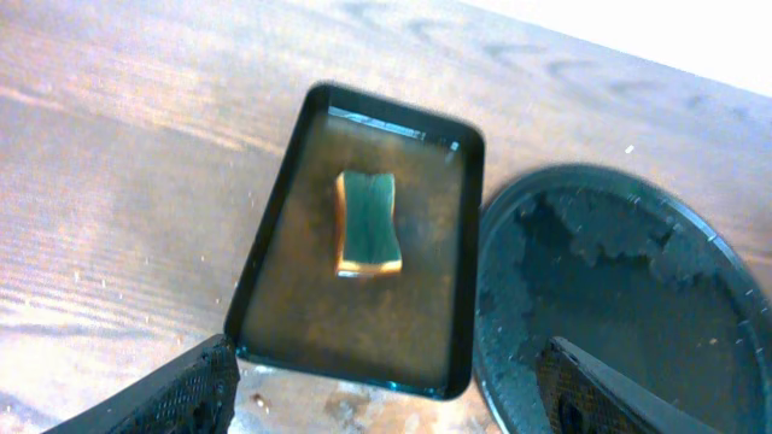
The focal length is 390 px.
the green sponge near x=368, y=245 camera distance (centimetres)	33
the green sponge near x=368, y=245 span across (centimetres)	5
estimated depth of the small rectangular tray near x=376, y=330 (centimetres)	33
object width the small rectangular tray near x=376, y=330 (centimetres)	19
